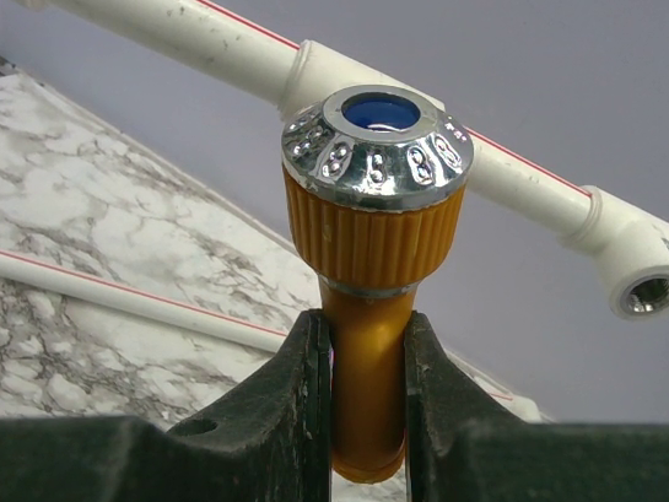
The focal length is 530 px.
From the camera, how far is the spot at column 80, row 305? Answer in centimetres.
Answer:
That's 55.1 cm.
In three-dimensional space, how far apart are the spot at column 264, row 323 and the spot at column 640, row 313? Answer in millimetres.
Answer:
~459 mm
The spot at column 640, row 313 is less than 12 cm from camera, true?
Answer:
Nope.
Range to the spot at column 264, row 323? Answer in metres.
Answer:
0.638 m or so.
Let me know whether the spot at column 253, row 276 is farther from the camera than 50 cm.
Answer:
Yep.
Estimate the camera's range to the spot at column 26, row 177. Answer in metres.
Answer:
0.641 m, roughly.
